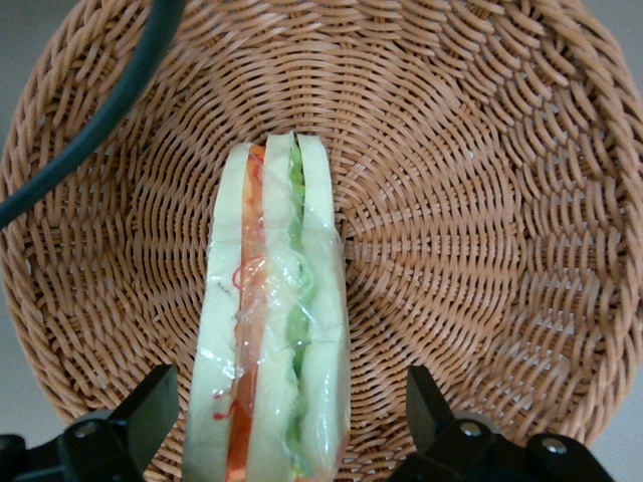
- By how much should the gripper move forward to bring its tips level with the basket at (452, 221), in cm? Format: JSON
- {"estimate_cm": 4.8}
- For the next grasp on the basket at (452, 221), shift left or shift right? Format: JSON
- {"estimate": "right"}
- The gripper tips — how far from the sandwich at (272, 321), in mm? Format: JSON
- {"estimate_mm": 46}
